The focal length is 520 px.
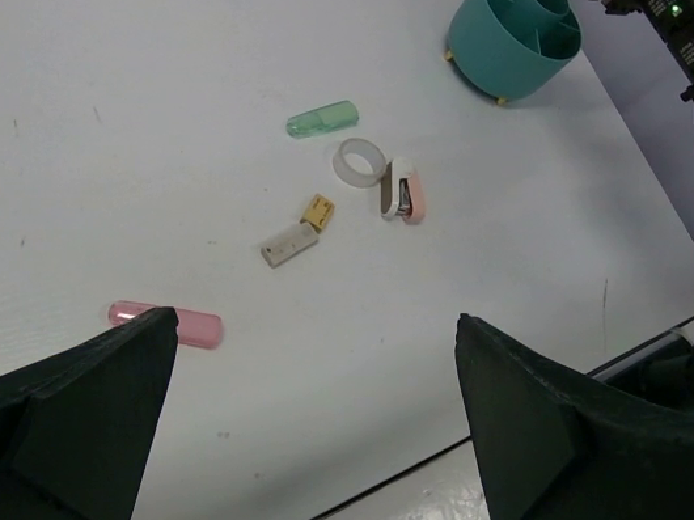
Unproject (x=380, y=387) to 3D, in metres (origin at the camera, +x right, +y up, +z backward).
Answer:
(0.030, -0.113, -0.457)

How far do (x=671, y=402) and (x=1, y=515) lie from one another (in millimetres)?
617

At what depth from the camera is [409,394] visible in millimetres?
466

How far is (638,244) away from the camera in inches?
27.02

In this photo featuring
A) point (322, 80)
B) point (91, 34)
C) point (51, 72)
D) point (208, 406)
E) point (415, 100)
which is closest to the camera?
point (208, 406)

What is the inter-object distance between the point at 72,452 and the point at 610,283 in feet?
2.160

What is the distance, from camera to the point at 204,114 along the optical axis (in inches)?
19.28

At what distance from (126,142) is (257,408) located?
25.6 cm

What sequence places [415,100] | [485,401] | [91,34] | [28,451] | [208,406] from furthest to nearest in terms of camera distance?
[415,100] → [91,34] → [208,406] → [485,401] → [28,451]

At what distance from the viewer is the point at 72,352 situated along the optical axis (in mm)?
103

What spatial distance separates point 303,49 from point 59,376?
21.51 inches

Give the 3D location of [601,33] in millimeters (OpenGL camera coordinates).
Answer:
(407, 362, -828)

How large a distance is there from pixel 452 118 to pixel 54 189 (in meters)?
0.442

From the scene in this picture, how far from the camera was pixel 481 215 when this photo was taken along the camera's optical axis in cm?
58.8

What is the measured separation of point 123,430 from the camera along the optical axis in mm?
112

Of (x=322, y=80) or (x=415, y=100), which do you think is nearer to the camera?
(x=322, y=80)

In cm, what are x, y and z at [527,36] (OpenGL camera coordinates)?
(21.2, 26.4, -61.1)

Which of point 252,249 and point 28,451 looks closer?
point 28,451

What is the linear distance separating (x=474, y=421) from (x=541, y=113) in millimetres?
669

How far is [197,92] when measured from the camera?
49.6 centimetres

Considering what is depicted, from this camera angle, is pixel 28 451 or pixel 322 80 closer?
pixel 28 451

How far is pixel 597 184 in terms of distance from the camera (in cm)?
69.8

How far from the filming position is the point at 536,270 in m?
0.590
